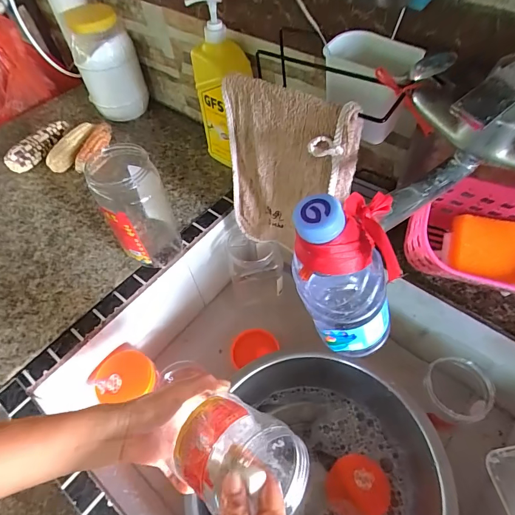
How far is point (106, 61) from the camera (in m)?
0.720
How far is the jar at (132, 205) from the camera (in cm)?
55.4
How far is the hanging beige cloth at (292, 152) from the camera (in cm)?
49.9
